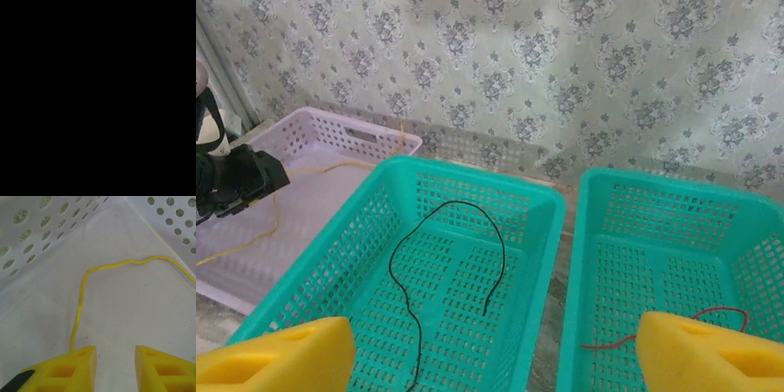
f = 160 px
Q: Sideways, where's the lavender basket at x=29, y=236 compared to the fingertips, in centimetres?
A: 4.8 cm to the left
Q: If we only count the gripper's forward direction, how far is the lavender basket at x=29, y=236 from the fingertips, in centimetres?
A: 2.5 cm
